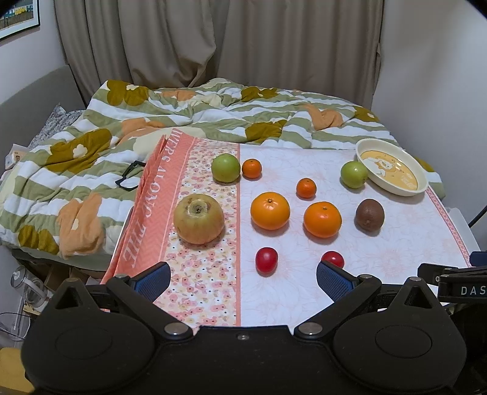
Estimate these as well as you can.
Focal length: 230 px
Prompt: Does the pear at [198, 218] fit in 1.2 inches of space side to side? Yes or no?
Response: no

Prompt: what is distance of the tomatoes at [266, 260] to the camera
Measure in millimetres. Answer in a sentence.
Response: In camera coordinates, the tomatoes at [266, 260] has a depth of 288 millimetres.

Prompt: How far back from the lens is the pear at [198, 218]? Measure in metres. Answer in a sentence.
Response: The z-distance from the camera to the pear at [198, 218] is 0.29 metres.

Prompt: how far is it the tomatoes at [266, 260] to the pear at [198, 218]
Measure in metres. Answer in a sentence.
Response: The tomatoes at [266, 260] and the pear at [198, 218] are 0.10 metres apart.

